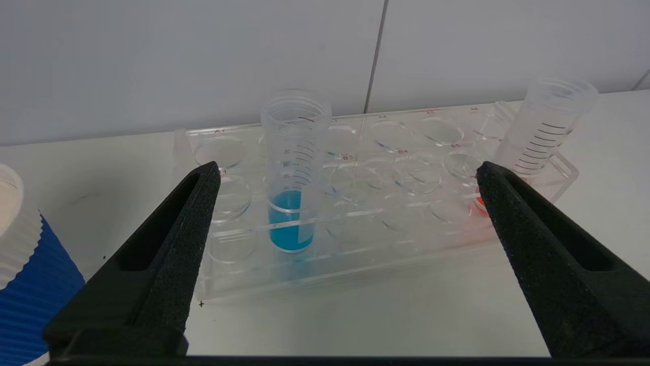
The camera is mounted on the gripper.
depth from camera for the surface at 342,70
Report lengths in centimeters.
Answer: About 31.0 centimeters.
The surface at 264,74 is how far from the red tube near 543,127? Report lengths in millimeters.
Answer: About 218 millimeters.
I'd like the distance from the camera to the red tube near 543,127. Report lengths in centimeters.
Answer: About 17.2 centimeters.
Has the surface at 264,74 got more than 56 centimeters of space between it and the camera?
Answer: No.
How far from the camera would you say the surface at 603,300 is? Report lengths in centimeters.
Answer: About 6.4 centimeters.
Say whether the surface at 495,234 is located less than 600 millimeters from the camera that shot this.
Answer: Yes.
